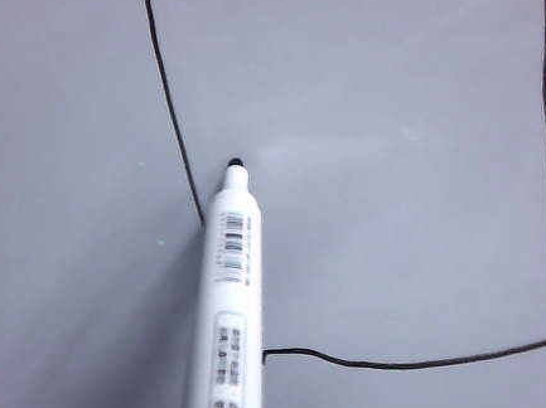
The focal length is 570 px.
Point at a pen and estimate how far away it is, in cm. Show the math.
Pixel: (223, 367)
Edge pixels: (192, 358), (261, 367)
Size in the image = √((261 − 192)² + (367 − 358)²) = 70 px
Physical size ≈ 1.3 cm
Depth = focal length × physical size ÷ size in the image = 570 × 1.3 ÷ 70 = 10.6 cm
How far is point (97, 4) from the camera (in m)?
0.148
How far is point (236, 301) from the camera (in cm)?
11.7
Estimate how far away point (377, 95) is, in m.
0.151
